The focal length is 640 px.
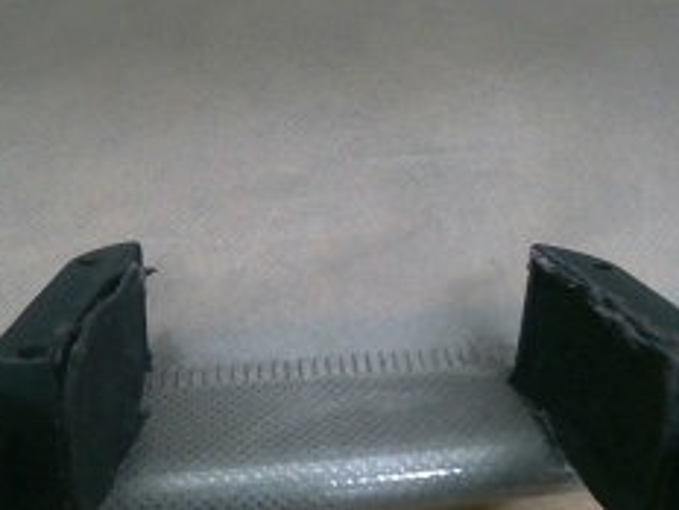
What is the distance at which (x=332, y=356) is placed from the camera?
9.6 centimetres

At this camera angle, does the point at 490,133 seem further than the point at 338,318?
Yes

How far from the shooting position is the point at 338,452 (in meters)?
0.10

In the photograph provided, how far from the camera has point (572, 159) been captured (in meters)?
0.12

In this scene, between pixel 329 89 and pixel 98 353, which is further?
pixel 329 89

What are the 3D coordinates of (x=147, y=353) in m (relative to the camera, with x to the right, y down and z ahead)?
(-0.028, 0.014, 0.090)

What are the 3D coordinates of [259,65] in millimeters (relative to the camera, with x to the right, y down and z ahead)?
(-18, -42, 140)

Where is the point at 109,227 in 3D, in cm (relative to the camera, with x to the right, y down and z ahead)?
(-3.9, -0.5, 10.4)

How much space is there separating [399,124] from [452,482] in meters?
0.07

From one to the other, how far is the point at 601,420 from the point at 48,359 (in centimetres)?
6.3

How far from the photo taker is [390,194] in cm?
11.9

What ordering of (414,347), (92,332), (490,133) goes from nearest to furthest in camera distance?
(92,332) → (414,347) → (490,133)

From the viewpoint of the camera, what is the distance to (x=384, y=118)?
0.14 metres

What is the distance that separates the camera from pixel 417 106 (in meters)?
0.14

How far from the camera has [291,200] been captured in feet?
0.36

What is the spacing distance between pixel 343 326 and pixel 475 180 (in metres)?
0.04

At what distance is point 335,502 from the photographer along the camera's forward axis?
0.09m

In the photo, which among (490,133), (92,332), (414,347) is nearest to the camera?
(92,332)

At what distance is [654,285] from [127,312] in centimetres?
8.2

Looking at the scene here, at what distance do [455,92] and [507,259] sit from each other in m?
0.05

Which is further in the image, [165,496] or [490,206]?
[490,206]

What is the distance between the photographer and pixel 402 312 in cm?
10.1
